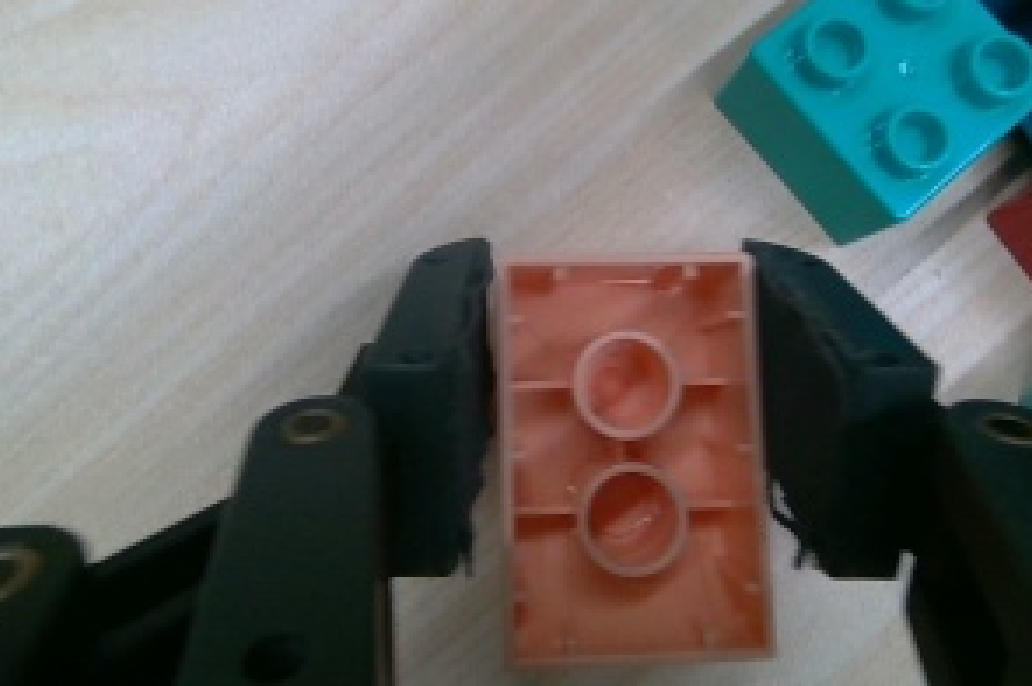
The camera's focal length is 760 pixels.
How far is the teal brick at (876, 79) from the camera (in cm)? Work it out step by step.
True span ~ 3.1 cm
Edges: (810, 1), (954, 172)
Span in the image = sqrt((954 - 810)**2 + (172 - 1)**2) = 224 px
Distance from the camera = focal length * true span / span in the image = 760 * 3.1 / 224 = 10.5 cm
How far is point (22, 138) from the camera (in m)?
0.116
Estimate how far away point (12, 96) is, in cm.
11.7
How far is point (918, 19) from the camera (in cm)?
10.5
